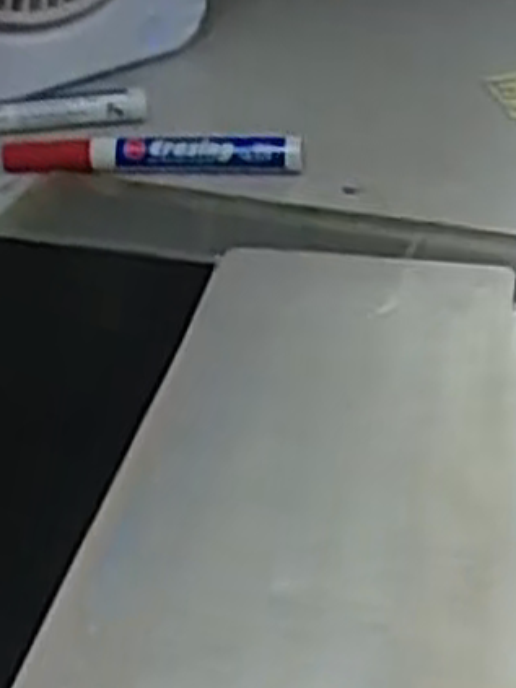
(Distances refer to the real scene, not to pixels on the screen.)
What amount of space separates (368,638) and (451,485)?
0.236 ft

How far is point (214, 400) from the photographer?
1.387 ft

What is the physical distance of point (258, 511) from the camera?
0.379m

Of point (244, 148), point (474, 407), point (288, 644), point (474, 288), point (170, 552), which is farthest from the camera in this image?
point (244, 148)

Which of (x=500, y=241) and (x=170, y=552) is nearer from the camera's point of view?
(x=170, y=552)

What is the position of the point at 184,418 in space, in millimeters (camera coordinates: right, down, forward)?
(-24, 25, 416)

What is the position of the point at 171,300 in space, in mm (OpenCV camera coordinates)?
(-35, -18, 513)

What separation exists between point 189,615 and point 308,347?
0.446ft

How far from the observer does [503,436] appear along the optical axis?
15.96 inches

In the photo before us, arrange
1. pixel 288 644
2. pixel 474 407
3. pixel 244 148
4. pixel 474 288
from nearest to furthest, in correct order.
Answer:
pixel 288 644 → pixel 474 407 → pixel 474 288 → pixel 244 148

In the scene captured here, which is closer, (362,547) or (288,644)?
(288,644)

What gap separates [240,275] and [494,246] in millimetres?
106

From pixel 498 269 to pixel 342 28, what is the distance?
426 millimetres

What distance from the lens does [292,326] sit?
18.13 inches

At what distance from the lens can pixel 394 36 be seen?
861 mm

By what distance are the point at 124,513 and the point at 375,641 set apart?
0.089 metres

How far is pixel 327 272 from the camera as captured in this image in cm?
49.2

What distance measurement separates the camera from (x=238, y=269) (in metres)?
0.498

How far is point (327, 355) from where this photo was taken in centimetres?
44.3

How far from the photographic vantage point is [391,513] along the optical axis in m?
0.376

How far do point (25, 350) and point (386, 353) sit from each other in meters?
0.152

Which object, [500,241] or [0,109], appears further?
[0,109]

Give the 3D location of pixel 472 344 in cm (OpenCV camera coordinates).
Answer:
(7.7, 0.0, 44.7)
